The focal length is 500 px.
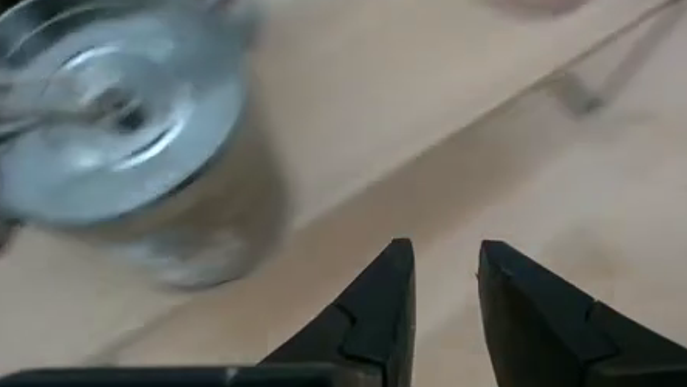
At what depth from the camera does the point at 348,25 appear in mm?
252

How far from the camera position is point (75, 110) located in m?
0.133

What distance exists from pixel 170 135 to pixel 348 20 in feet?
0.471

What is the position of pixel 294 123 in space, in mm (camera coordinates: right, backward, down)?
(-22, -233, -33)

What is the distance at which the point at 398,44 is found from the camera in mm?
248

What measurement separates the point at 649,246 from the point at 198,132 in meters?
0.353

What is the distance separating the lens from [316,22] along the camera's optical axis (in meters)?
0.252

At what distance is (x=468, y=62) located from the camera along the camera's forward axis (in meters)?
0.244

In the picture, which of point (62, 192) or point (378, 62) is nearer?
point (62, 192)

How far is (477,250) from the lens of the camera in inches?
14.23

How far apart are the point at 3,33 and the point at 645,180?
1.346 ft

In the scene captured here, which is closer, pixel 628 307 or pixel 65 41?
pixel 65 41

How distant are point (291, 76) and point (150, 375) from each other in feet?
0.705

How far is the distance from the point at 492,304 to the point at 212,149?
0.089 m

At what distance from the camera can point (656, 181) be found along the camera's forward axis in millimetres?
378

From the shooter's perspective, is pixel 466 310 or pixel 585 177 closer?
pixel 466 310

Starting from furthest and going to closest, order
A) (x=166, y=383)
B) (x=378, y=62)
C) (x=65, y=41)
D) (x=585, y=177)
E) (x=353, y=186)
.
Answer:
(x=585, y=177) > (x=378, y=62) > (x=353, y=186) > (x=65, y=41) > (x=166, y=383)

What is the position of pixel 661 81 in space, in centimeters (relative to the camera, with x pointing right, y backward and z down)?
(28.1, -41.0, -9.9)

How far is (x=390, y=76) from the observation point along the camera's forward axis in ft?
0.792

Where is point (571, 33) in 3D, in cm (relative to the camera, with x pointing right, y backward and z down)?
(12.1, -25.0, -8.5)

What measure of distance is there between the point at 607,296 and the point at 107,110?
1.129 feet

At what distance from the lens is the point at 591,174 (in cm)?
38.1

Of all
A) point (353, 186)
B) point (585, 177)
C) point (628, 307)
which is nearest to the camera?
point (353, 186)
